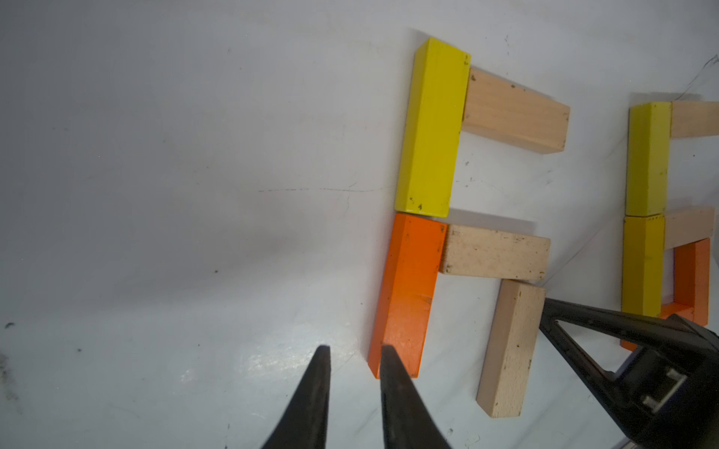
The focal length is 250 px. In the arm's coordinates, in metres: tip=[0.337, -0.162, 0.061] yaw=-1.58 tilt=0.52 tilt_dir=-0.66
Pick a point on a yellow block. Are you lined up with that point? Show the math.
Yellow block: at (440, 73)
Spot straight below the gripper: (327, 308)
Gap right in the picture ≈ 0.060 m
Gap up in the picture ≈ 0.121 m
Picture right, in the arm's axes = (cos(yaw), sin(yaw)) = (cos(-1.58), sin(-1.58)) = (-0.009, -1.000)
Picture up, in the arm's axes = (-sin(yaw), cos(yaw)) = (1.000, -0.009)
Move = gap right × picture right + gap up × picture up = 0.060 × (-0.009, -1.000) + 0.121 × (1.000, -0.009) = (0.120, -0.061) m
New position = tip + move = (0.337, -0.162) + (0.120, -0.061) = (0.457, -0.223) m
Length of the move = √(0.120² + (-0.061)²) = 0.135 m
Lined up (within 0.02 m)? 0.135 ≥ 0.02, so no
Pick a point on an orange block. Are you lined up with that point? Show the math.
Orange block: at (418, 234)
Spot straight below the gripper: (327, 308)
Gap right in the picture ≈ 0.049 m
Gap up in the picture ≈ 0.038 m
Picture right, in the arm's axes = (cos(yaw), sin(yaw)) = (cos(-1.58), sin(-1.58)) = (-0.009, -1.000)
Picture up, in the arm's axes = (-sin(yaw), cos(yaw)) = (1.000, -0.009)
Move = gap right × picture right + gap up × picture up = 0.049 × (-0.009, -1.000) + 0.038 × (1.000, -0.009) = (0.038, -0.049) m
New position = tip + move = (0.337, -0.162) + (0.038, -0.049) = (0.375, -0.211) m
Length of the move = √(0.038² + (-0.049)²) = 0.062 m
Lined up (within 0.02 m)? 0.062 ≥ 0.02, so no
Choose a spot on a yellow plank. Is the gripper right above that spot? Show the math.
Yellow plank: at (642, 229)
Spot straight below the gripper: (327, 308)
Gap right in the picture ≈ 0.271 m
Gap up in the picture ≈ 0.031 m
Picture right, in the arm's axes = (cos(yaw), sin(yaw)) = (cos(-1.58), sin(-1.58)) = (-0.009, -1.000)
Picture up, in the arm's axes = (-sin(yaw), cos(yaw)) = (1.000, -0.009)
Move = gap right × picture right + gap up × picture up = 0.271 × (-0.009, -1.000) + 0.031 × (1.000, -0.009) = (0.029, -0.271) m
New position = tip + move = (0.337, -0.162) + (0.029, -0.271) = (0.366, -0.433) m
Length of the move = √(0.029² + (-0.271)²) = 0.273 m
Lined up (within 0.02 m)? 0.273 ≥ 0.02, so no
